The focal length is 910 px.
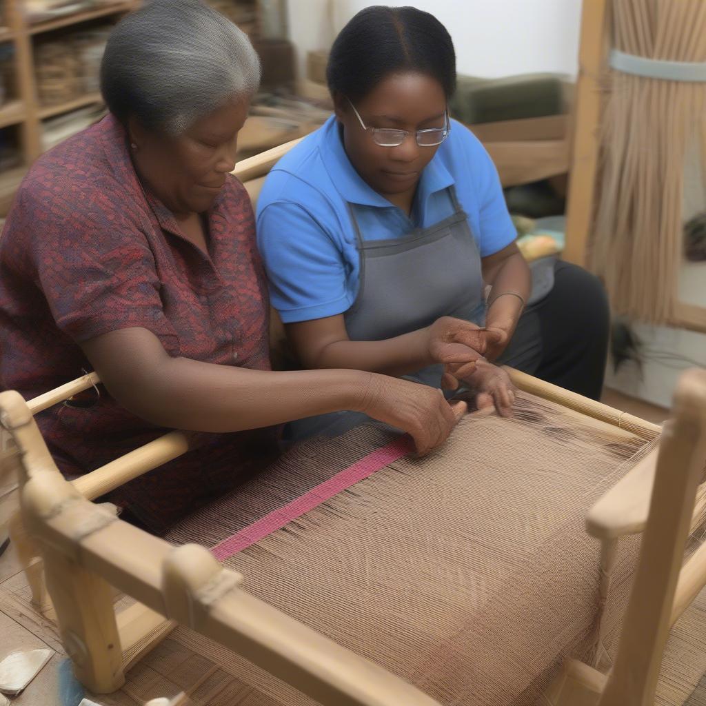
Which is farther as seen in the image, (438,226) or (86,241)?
(438,226)

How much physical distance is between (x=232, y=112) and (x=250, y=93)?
51 mm

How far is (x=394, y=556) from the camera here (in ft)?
4.09

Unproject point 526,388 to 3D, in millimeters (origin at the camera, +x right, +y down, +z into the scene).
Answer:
(333, 68, 1752)

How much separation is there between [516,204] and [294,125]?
2.56ft

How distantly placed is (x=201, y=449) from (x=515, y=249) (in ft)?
2.80

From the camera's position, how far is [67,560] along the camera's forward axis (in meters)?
1.03

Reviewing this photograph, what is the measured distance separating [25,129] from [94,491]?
7.08ft

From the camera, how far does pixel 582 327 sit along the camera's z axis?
2.14m

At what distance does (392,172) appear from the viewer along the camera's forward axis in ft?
5.34

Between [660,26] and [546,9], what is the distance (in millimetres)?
586

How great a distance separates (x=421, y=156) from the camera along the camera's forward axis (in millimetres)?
1609

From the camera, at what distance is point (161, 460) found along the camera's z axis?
1343 millimetres

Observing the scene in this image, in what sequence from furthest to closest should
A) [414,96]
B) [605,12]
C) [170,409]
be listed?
[605,12], [414,96], [170,409]

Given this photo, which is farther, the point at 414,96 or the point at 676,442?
the point at 414,96

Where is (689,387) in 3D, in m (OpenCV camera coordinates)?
(0.27, 0.03, 0.74)

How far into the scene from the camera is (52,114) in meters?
3.14

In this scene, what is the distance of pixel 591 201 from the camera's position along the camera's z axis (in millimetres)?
2572

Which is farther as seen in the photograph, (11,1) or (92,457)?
(11,1)

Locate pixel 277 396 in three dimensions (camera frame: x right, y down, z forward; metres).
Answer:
(-0.11, 0.06, 1.36)

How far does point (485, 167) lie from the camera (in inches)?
74.0

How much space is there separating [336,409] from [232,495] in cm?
21

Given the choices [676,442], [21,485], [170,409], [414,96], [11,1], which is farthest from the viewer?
[11,1]
